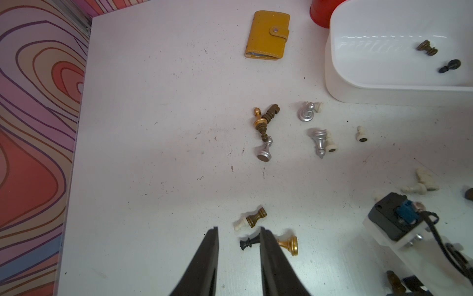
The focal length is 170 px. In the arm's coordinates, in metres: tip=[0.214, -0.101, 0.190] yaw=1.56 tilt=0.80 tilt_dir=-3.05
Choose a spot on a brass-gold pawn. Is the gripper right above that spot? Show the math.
Brass-gold pawn: at (252, 218)
Going straight down, the gripper lands at: (250, 218)
Offset right in the picture ≈ 0.003 m
Offset up in the picture ≈ 0.000 m
Picture right, in the arm's axes = (cos(yaw), sin(yaw)) = (cos(1.56), sin(1.56)) = (0.011, 1.000)
Picture up, in the arm's axes = (-sin(yaw), cos(yaw)) = (-1.000, 0.011)
Move = offset right × picture right + offset up × picture up = 0.003 × (0.011, 1.000) + 0.000 × (-1.000, 0.011) = (0.000, 0.003) m
Target = tip + move = (0.214, -0.101) + (0.000, 0.003) = (0.214, -0.098) m
Distance to move = √(0.000² + 0.003²) = 0.003 m
Lined up (within 0.02 m)? 0.003 < 0.02, so yes
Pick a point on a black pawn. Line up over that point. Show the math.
Black pawn: at (247, 243)
Going straight down, the gripper lands at: (250, 218)
Offset right in the picture ≈ -0.006 m
Offset up in the picture ≈ -0.033 m
Picture right, in the arm's axes = (cos(yaw), sin(yaw)) = (cos(1.56), sin(1.56)) = (0.011, 1.000)
Picture up, in the arm's axes = (-sin(yaw), cos(yaw)) = (-1.000, 0.011)
Move = offset right × picture right + offset up × picture up = -0.006 × (0.011, 1.000) + (-0.033) × (-1.000, 0.011) = (0.033, -0.006) m
Target = tip + move = (0.214, -0.101) + (0.033, -0.006) = (0.247, -0.107) m
Distance to move = √(0.033² + (-0.006)²) = 0.034 m
Lined up already (within 0.02 m)? 0.034 ≥ 0.02, so no
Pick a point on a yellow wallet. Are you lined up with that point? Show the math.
Yellow wallet: at (270, 31)
Going straight down, the gripper lands at: (250, 218)
Offset right in the picture ≈ 0.053 m
Offset up in the picture ≈ 0.335 m
Picture right, in the arm's axes = (cos(yaw), sin(yaw)) = (cos(1.56), sin(1.56)) = (0.011, 1.000)
Picture up, in the arm's axes = (-sin(yaw), cos(yaw)) = (-1.000, 0.011)
Move = offset right × picture right + offset up × picture up = 0.053 × (0.011, 1.000) + 0.335 × (-1.000, 0.011) = (-0.334, 0.057) m
Target = tip + move = (0.214, -0.101) + (-0.334, 0.057) = (-0.120, -0.044) m
Distance to move = √((-0.334)² + 0.057²) = 0.339 m
Lined up (within 0.02 m)? 0.339 ≥ 0.02, so no
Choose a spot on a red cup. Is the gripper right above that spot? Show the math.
Red cup: at (321, 20)
Going straight down, the gripper lands at: (250, 218)
Offset right in the picture ≈ 0.159 m
Offset up in the picture ≈ 0.355 m
Picture right, in the arm's axes = (cos(yaw), sin(yaw)) = (cos(1.56), sin(1.56)) = (0.011, 1.000)
Picture up, in the arm's axes = (-sin(yaw), cos(yaw)) = (-1.000, 0.011)
Move = offset right × picture right + offset up × picture up = 0.159 × (0.011, 1.000) + 0.355 × (-1.000, 0.011) = (-0.353, 0.163) m
Target = tip + move = (0.214, -0.101) + (-0.353, 0.163) = (-0.139, 0.062) m
Distance to move = √((-0.353)² + 0.163²) = 0.389 m
Lined up (within 0.02 m)? 0.389 ≥ 0.02, so no
